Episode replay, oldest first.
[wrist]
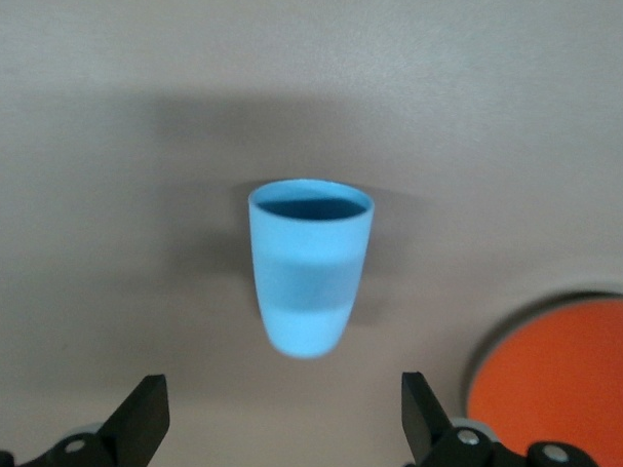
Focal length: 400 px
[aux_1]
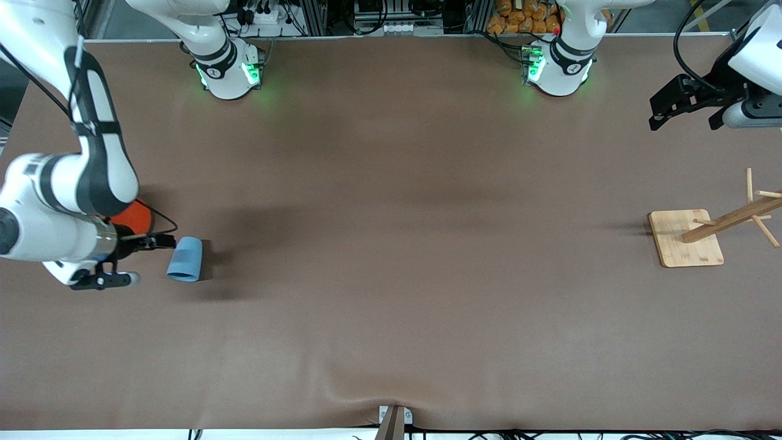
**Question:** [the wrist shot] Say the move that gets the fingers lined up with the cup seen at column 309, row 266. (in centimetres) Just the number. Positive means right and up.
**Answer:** [+1.0, +3.5]

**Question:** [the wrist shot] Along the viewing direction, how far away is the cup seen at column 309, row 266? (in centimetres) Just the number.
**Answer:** 22.7

